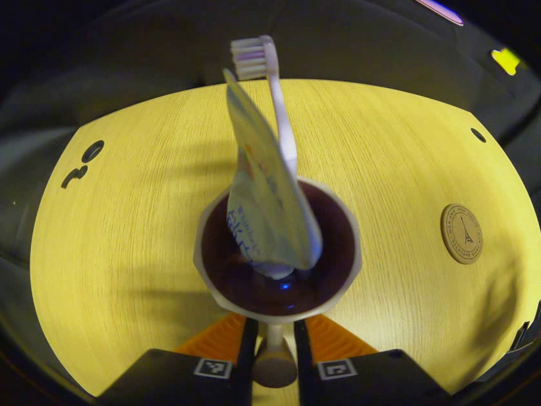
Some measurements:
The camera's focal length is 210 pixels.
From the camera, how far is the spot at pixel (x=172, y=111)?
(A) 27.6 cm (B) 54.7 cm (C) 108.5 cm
(A)
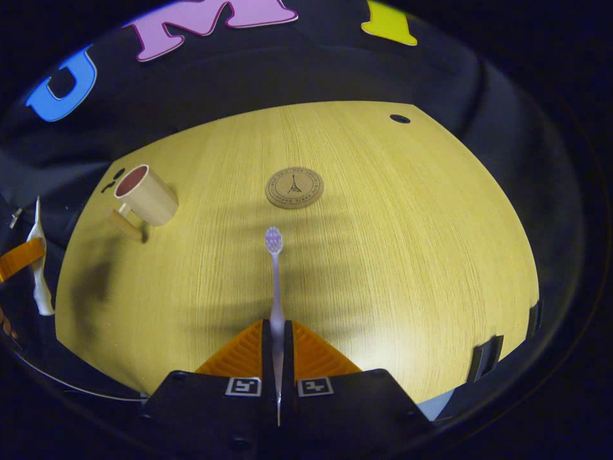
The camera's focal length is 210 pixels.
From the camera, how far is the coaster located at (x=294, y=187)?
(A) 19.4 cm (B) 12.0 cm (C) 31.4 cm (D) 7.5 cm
(C)
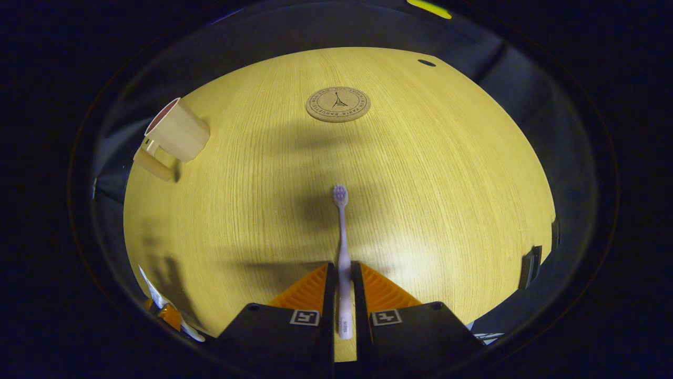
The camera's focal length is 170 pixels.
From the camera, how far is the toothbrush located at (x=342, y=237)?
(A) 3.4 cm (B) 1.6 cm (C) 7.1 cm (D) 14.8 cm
(D)
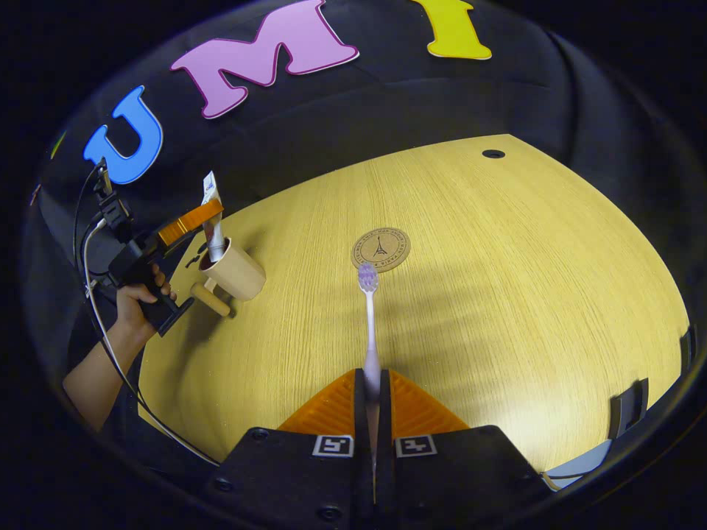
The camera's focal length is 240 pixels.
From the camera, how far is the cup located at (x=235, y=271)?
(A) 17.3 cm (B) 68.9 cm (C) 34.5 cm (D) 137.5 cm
(C)
